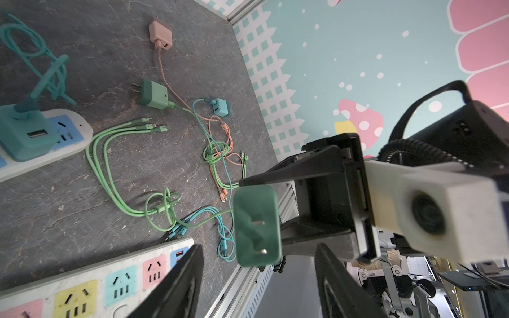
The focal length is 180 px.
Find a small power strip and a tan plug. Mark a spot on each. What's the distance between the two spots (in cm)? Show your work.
Small power strip: at (75, 130), depth ≈ 22.9 cm
Tan plug: at (159, 31), depth ≈ 38.3 cm
Offset across the image ≈ 22.0 cm
Depth offset = 38.3 − 22.9 = 15.4 cm
Distance = √(offset across the image² + depth offset²) = √(22.0² + 15.4²) = 26.9 cm
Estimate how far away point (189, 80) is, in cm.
45.7
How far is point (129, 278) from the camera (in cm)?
23.7
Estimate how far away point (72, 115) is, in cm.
23.1
